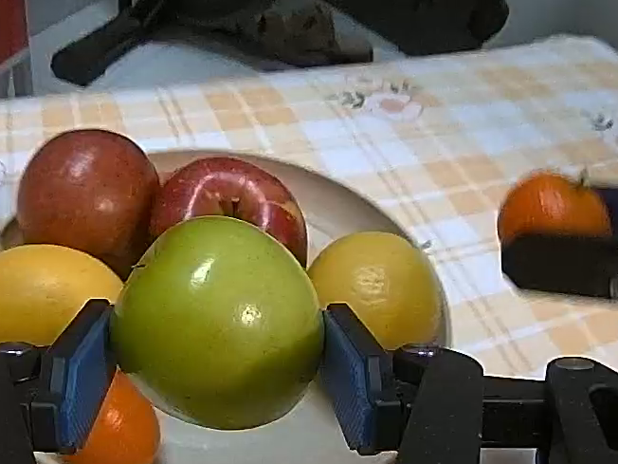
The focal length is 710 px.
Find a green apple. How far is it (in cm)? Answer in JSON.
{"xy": [215, 318], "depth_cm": 12.6}
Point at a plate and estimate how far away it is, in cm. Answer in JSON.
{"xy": [288, 463], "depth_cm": 24.0}
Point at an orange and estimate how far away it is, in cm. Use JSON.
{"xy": [547, 202], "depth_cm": 18.7}
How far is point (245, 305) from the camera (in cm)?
12.7
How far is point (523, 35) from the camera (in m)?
1.369
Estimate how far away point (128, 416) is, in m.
0.221
